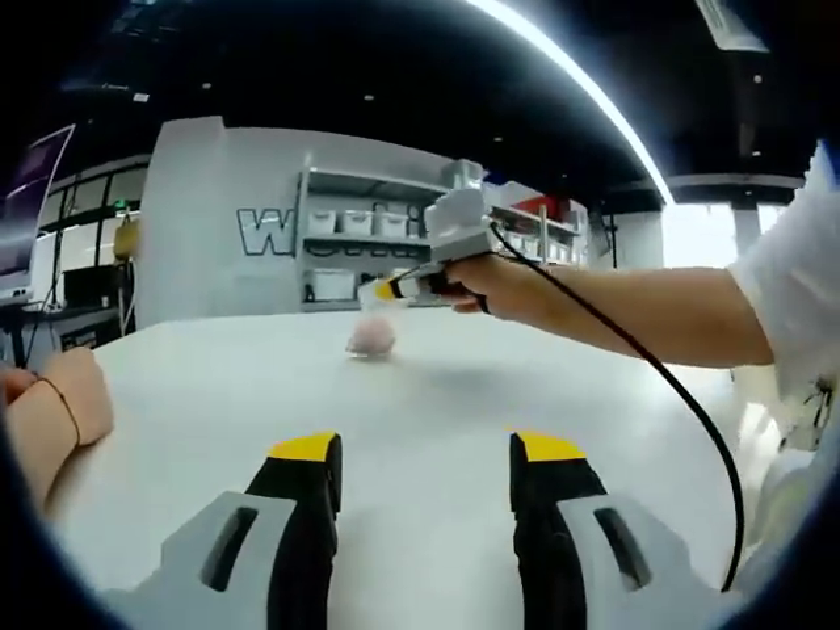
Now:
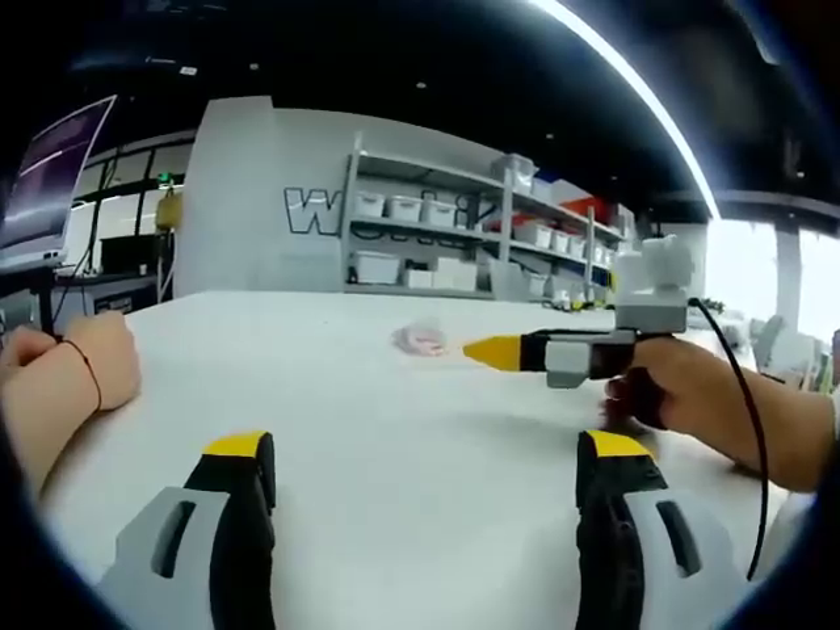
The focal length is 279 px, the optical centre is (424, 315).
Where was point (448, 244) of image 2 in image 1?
[402, 255]
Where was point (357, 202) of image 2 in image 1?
[309, 220]
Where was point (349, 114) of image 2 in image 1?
[299, 131]
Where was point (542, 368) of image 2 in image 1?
moved
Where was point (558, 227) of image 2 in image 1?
[511, 228]
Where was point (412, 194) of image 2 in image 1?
[363, 208]
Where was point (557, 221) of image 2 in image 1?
[509, 222]
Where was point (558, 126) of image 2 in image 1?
[506, 129]
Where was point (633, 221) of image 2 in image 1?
[586, 215]
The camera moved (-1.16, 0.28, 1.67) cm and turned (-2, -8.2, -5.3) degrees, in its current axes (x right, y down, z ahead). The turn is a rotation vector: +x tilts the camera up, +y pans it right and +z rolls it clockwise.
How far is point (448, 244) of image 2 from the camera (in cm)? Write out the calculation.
In image 1: (402, 255)
Lens distortion: small
Corrected for the turn = (402, 255) rotated by (2, 8.2, 5.3) degrees = (448, 245)
Parallax in y = 245 - 244 = 1 px, too small to triangulate
Depth by eye ≈ 315.6 cm
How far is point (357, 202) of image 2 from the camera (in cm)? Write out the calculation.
In image 1: (309, 220)
Lens distortion: too large to triangulate
Depth by eye ≈ 218.6 cm
